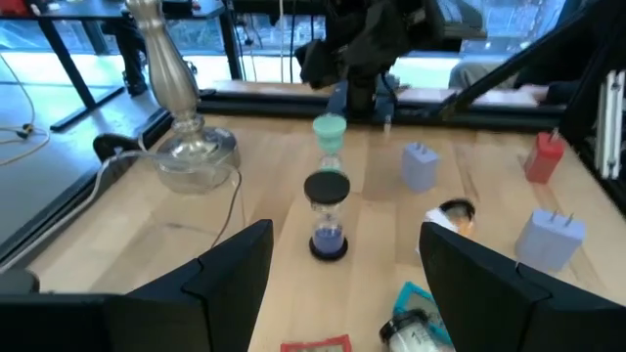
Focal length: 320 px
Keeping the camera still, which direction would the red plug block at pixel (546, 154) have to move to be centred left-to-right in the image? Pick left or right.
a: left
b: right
a
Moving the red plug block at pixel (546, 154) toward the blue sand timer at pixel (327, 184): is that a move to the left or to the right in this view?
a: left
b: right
a
